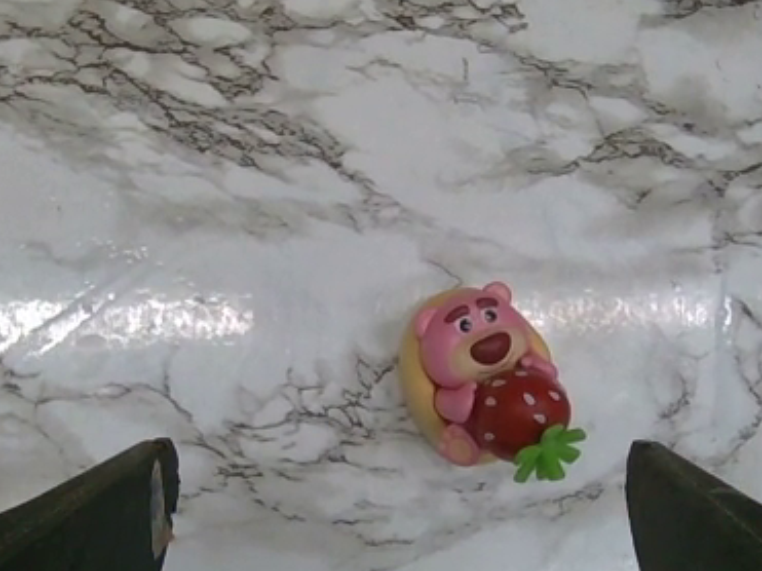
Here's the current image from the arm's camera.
> Report the distance the pink bear toy at 489,399 lies ahead of the fingertips along the gripper's heading. A rough figure will do.
Around 7 cm
> Would lining up on the pink bear toy at 489,399 mean heading right?
Yes
